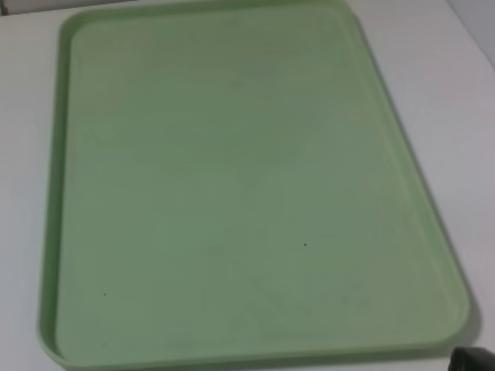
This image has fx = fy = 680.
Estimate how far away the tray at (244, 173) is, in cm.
50.5
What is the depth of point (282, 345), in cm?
42.9
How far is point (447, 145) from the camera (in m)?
0.54
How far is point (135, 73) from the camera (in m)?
0.60
